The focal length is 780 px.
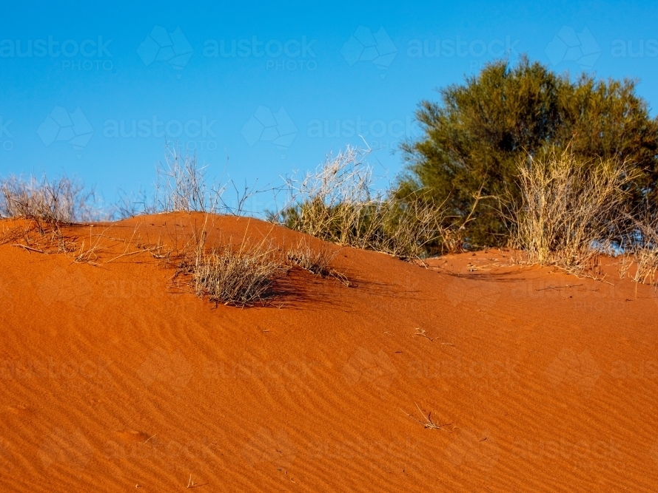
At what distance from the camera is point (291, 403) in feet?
20.6

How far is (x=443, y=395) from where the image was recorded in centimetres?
679

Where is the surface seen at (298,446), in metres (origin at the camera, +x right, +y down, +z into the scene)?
(-0.22, 1.46, 5.72)

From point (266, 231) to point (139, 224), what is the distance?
156cm

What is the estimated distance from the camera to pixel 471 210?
61.8ft

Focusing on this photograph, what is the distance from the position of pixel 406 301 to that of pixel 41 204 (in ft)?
13.3

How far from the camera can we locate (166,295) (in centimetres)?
732

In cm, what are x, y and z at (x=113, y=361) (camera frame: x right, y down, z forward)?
(-175, 94, 632)

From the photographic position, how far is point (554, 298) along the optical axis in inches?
409

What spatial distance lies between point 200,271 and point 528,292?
5.02 meters

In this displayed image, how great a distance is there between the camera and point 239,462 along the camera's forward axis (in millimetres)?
5377

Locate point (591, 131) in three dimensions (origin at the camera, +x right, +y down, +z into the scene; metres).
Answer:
(6.03, -2.64, 18.06)

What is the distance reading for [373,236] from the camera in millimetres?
12523

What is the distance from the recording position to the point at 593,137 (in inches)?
707

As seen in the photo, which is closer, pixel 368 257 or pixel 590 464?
pixel 590 464

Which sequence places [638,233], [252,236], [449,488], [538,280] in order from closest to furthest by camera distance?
[449,488]
[252,236]
[538,280]
[638,233]

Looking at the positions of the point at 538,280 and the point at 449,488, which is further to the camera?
the point at 538,280

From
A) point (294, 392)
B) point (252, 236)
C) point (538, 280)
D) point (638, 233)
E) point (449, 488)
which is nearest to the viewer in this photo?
point (449, 488)

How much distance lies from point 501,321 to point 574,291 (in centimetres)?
267

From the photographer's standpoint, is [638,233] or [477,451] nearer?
[477,451]

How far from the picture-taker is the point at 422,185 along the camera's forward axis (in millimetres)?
19086

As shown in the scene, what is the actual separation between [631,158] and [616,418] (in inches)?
446

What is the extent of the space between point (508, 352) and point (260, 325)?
256cm
